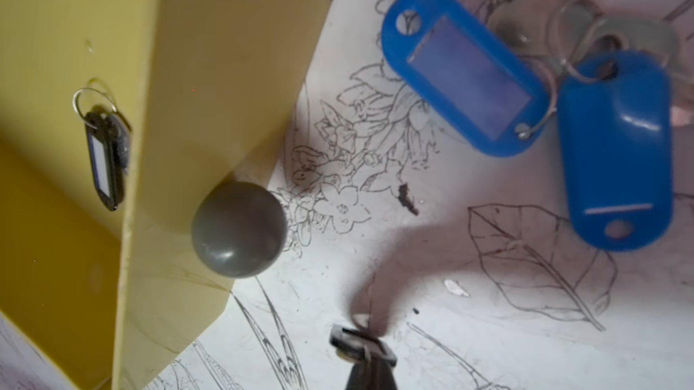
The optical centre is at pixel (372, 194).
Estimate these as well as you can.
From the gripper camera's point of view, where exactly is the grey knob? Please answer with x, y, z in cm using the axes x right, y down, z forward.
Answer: -3.9, 0.9, 10.0
